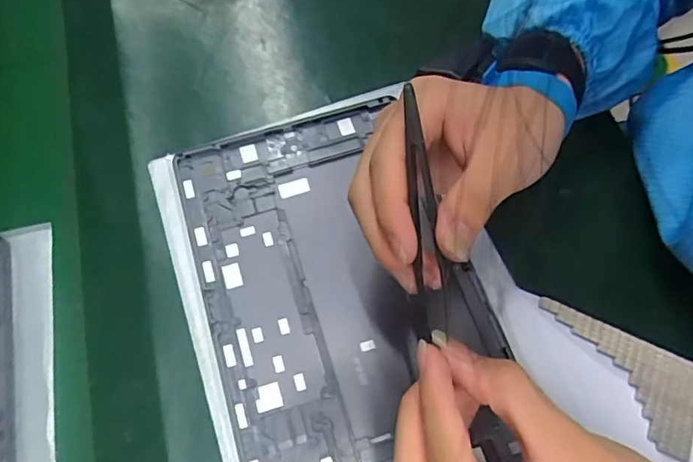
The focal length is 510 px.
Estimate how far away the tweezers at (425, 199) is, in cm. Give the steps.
Opposite edges: (411, 85), (429, 342)
Real size across the view ≈ 11.9 cm
Size in the image = √((429 - 411)² + (342 - 85)²) = 258 px
Distance = focal length · real size / size in the image = 510 · 11.9 / 258 = 23.5 cm
